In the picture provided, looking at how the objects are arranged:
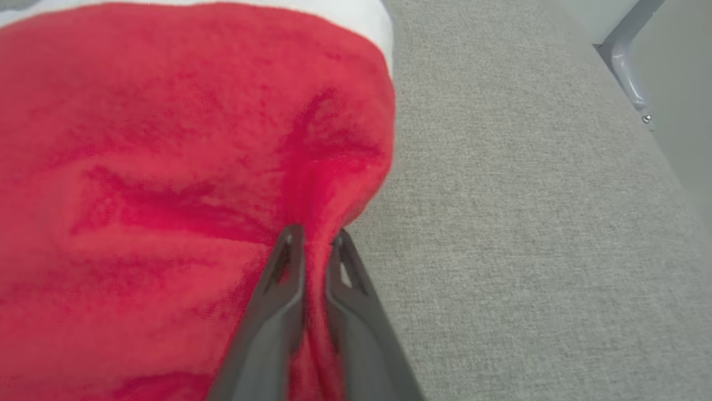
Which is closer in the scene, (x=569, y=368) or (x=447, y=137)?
(x=569, y=368)

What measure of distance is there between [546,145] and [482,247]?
7.7 centimetres

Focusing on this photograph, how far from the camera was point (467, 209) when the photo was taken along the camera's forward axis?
0.590ft

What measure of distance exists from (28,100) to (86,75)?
17mm

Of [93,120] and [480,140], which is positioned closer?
[93,120]

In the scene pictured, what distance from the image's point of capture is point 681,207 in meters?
0.222

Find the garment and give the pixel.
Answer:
[70, 198]

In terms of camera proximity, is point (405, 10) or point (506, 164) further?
point (405, 10)

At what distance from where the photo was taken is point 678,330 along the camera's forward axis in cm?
18.0

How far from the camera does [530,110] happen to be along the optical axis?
22.5 centimetres

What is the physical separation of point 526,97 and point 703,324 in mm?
133

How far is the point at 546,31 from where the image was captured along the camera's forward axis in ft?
0.918

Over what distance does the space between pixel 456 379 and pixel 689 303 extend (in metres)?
0.122

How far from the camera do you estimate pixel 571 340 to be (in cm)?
16.3

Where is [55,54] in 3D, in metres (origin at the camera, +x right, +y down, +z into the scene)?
(-0.079, -0.039, 0.093)

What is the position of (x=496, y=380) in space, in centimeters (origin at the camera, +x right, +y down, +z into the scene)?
(5.0, 6.4, 14.7)

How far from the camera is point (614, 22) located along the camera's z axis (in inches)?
30.05

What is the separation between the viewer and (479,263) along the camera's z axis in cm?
16.8
